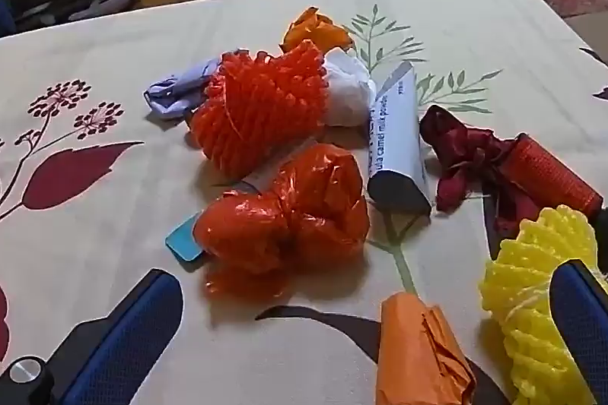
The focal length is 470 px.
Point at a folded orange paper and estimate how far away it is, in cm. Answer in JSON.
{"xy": [422, 371], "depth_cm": 14.5}
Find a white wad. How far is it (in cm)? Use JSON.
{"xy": [349, 85], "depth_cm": 25.5}
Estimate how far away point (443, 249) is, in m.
0.21
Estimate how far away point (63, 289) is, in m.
0.18
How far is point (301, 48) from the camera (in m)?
0.22
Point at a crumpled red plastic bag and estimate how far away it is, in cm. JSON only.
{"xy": [288, 227], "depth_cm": 18.4}
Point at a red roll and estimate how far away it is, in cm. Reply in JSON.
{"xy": [559, 173], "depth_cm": 20.3}
